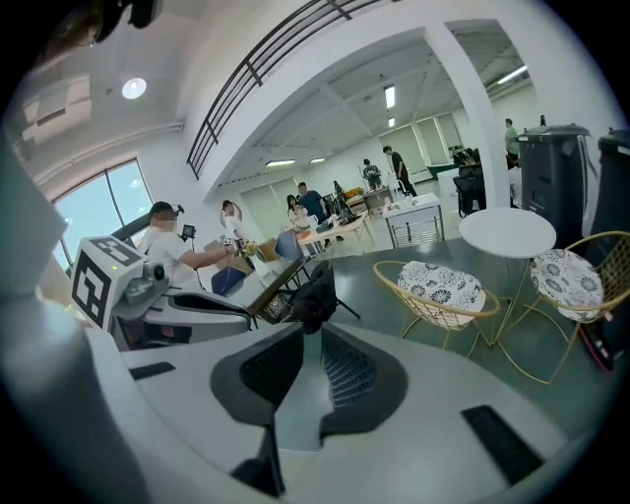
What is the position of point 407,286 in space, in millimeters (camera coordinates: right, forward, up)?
(458, 662, -181)

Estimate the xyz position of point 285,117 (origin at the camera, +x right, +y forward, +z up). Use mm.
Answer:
(-564, 2301, 2594)

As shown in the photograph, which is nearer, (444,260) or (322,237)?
(444,260)

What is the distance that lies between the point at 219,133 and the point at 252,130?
4.168 ft

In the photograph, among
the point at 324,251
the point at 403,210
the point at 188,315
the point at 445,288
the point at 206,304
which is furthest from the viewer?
the point at 324,251

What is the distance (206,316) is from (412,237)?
2.520 metres

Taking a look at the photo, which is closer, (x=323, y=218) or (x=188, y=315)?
(x=188, y=315)

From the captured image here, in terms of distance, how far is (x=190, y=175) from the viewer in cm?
338.3

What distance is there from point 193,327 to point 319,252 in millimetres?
3995

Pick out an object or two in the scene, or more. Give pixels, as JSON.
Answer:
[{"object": "round white table", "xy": [507, 233]}]

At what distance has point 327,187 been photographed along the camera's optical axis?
589.9cm

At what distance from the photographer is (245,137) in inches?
82.49

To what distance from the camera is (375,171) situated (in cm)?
459.8

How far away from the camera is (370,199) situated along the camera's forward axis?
4.662 meters

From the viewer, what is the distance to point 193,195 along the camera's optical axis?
3.455 metres

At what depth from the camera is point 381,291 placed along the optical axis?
1415 millimetres

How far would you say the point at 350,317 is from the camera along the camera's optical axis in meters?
1.341

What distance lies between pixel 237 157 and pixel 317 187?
380.4 cm
